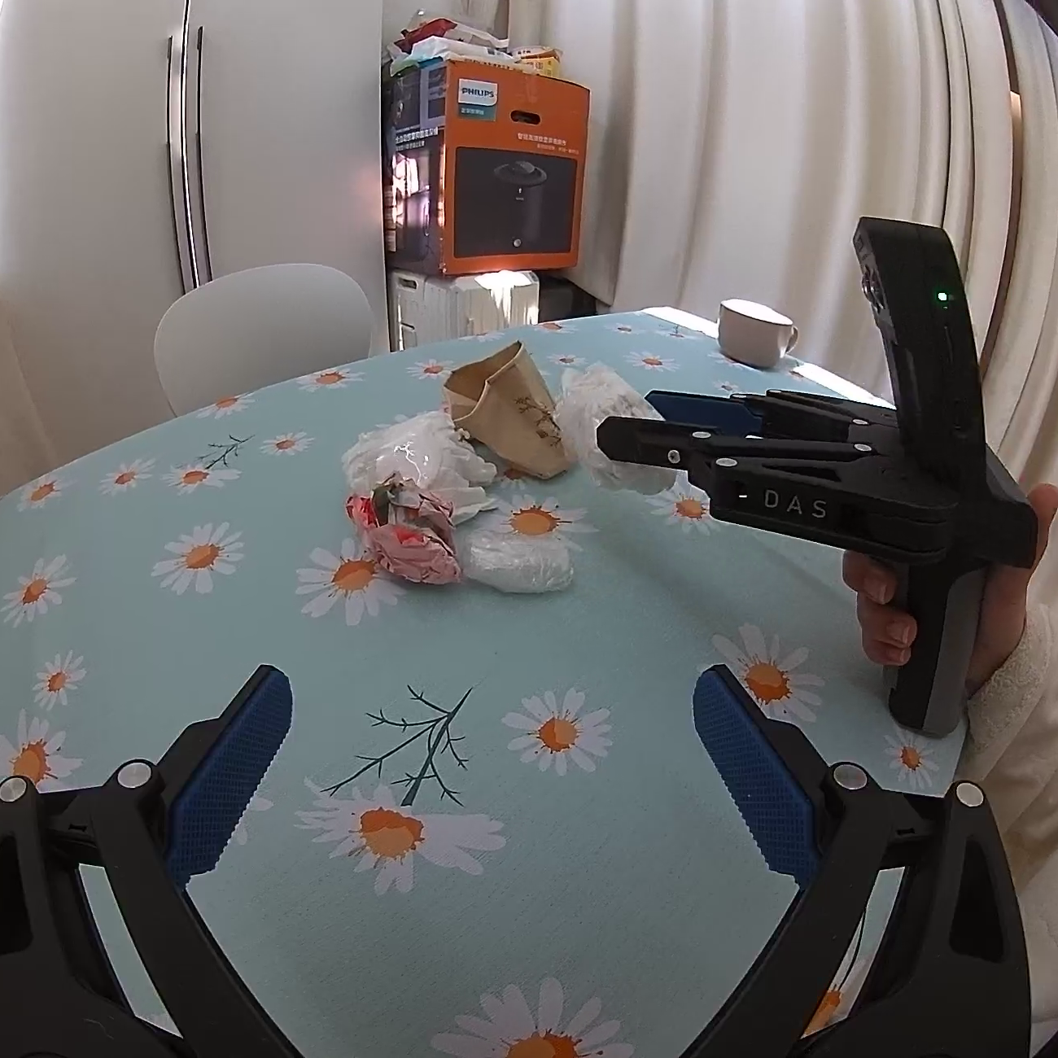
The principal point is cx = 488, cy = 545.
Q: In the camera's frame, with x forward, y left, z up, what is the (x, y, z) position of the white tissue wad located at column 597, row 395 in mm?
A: (224, -50, 63)
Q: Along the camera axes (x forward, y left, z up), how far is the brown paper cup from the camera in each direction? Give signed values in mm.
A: (303, -5, 81)
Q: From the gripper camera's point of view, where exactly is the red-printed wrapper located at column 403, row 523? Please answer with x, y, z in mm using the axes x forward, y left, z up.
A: (233, 41, 3)
